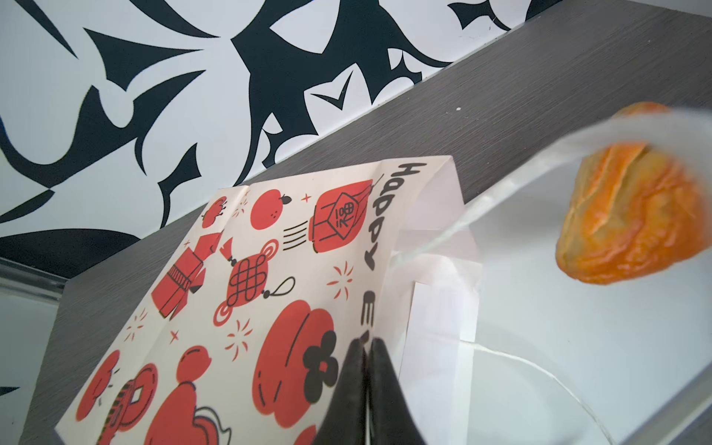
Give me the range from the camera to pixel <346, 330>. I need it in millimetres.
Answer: 87mm
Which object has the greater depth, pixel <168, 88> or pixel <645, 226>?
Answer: pixel <168, 88>
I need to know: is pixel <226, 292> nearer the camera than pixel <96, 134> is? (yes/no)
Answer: yes
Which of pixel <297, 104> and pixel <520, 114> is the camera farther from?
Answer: pixel <297, 104>
